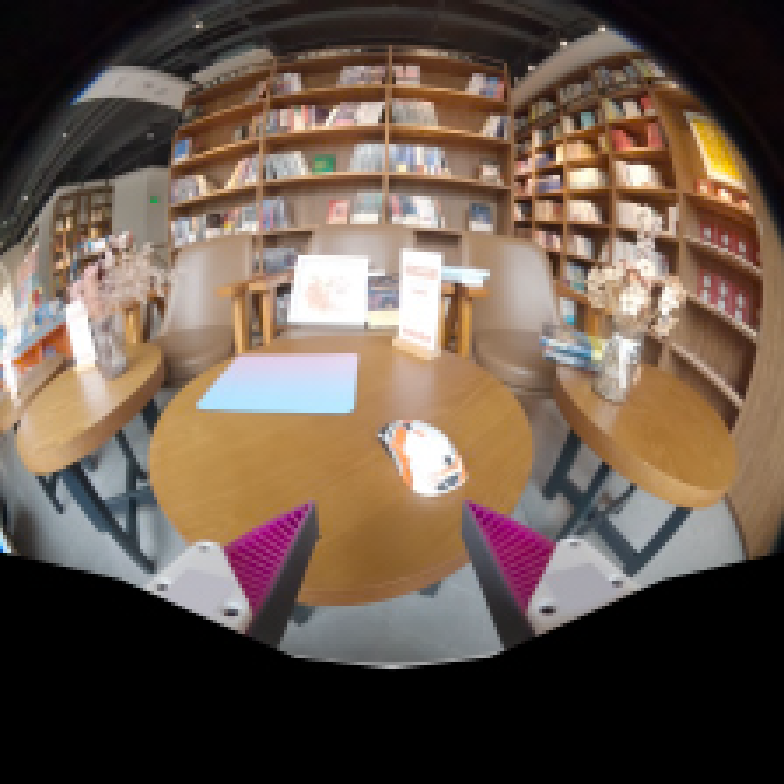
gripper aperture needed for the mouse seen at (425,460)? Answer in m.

0.066 m

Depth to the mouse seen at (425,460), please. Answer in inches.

12.5 in

